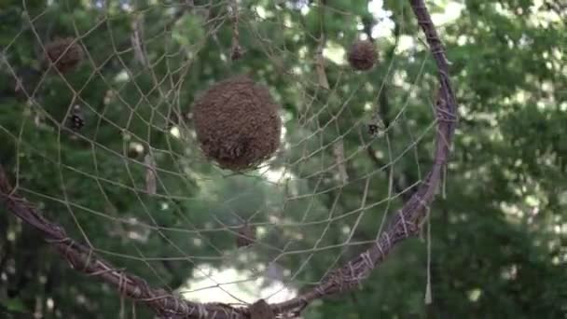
The direct distance between the small moss ball near 237,123 and point 422,210 works out to 0.34 metres.
The direct distance between point 227,101 and point 239,153 works out to 0.09 metres.
The small moss ball near 237,123 lies at roughly 2.15 metres from the camera.
The estimated depth of point 244,131 from the camera is 2.15 metres.
